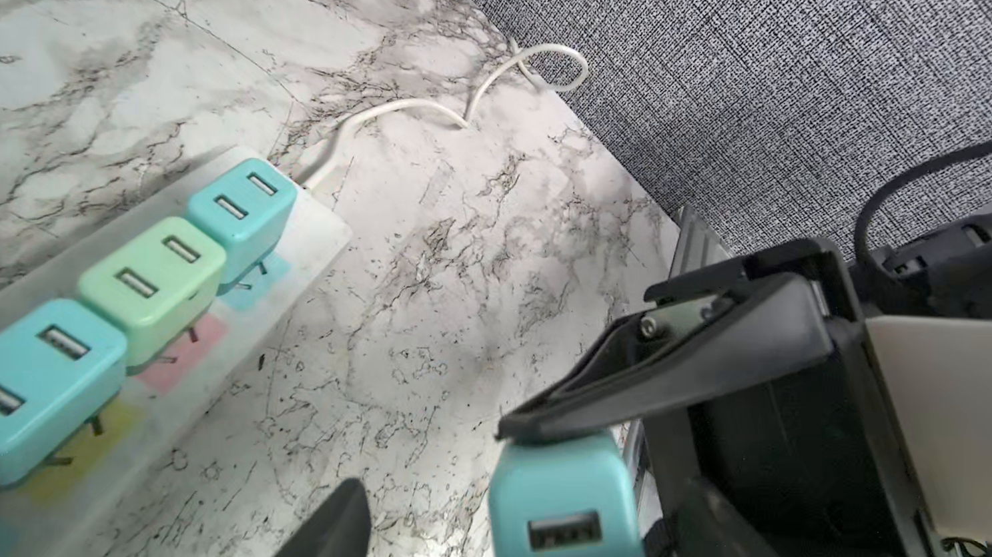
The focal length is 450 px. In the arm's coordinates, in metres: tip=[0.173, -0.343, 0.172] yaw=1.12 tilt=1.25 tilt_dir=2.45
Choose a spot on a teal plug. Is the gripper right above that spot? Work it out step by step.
Teal plug: at (562, 491)
Where the gripper would land: (516, 497)
Gap right in the image: about -0.001 m
Gap up in the image: about -0.003 m
Image right, in the arm's axes = (cos(yaw), sin(yaw)) = (cos(1.12), sin(1.12)) = (0.436, 0.900)
Image up, in the arm's axes = (-sin(yaw), cos(yaw)) = (-0.900, 0.436)
Move = gap right * image right + gap up * image up = -0.001 * (0.436, 0.900) + (-0.003) * (-0.900, 0.436) = (0.002, -0.002) m
Goal = tip + move = (0.173, -0.343) + (0.002, -0.002) = (0.175, -0.345) m
Distance to move = sqrt(0.002^2 + (-0.002)^2) = 0.003 m
Lined up (within 0.02 m)? 0.003 < 0.02, so yes
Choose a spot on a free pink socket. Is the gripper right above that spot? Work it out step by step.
Free pink socket: at (179, 358)
Where the gripper would land: (516, 497)
Gap right in the image: about -0.076 m
Gap up in the image: about 0.060 m
Image right, in the arm's axes = (cos(yaw), sin(yaw)) = (cos(1.12), sin(1.12)) = (0.436, 0.900)
Image up, in the arm's axes = (-sin(yaw), cos(yaw)) = (-0.900, 0.436)
Move = gap right * image right + gap up * image up = -0.076 * (0.436, 0.900) + 0.060 * (-0.900, 0.436) = (-0.087, -0.042) m
Goal = tip + move = (0.173, -0.343) + (-0.087, -0.042) = (0.086, -0.385) m
Distance to move = sqrt((-0.087)^2 + (-0.042)^2) = 0.097 m
Lined up (within 0.02 m)? 0.097 >= 0.02, so no
